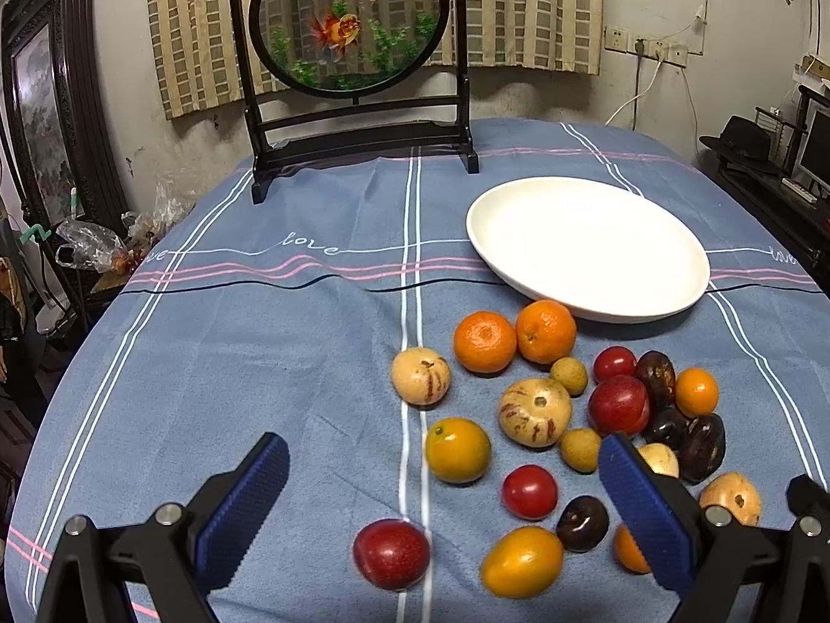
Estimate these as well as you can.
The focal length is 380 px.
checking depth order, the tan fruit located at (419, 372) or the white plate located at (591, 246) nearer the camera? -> The tan fruit
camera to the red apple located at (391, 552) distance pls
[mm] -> 155 mm
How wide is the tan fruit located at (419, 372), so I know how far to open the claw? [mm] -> 38 mm
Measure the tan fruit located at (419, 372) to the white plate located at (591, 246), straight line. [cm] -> 25.3 cm
